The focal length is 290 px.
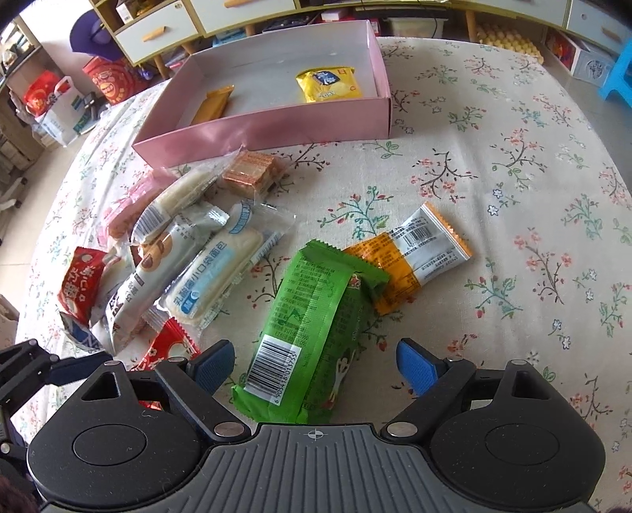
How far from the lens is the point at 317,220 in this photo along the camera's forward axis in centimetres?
21.6

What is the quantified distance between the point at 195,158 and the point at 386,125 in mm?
186

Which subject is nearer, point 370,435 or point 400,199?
point 370,435

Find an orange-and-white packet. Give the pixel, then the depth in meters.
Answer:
[418, 253], 0.177 meters

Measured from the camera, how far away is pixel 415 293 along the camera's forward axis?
0.18 metres

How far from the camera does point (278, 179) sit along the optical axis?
231 mm

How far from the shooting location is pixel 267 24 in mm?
809

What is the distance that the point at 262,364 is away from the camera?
14.1 centimetres

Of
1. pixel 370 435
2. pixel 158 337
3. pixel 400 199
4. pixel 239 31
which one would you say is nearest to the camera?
pixel 370 435

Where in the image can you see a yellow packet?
(328, 85)

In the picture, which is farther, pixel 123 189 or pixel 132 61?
pixel 132 61

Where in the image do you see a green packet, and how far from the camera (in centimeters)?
(311,320), 14.5 centimeters

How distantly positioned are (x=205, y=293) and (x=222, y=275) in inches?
0.68

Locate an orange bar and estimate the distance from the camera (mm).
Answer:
(213, 105), 282 mm

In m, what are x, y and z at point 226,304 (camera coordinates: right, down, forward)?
(-0.065, 0.023, 0.203)

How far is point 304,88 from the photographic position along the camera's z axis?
25.2 cm

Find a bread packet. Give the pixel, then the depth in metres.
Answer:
(213,272), 0.193 metres

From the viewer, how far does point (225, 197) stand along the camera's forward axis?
0.770ft

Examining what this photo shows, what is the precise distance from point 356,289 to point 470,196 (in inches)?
4.97

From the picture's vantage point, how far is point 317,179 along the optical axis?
0.756 ft

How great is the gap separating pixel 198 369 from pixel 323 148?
0.694ft

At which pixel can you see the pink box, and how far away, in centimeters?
(276, 130), 23.3 centimeters

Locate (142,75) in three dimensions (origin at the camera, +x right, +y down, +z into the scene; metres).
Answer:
(-0.858, -0.974, 1.019)
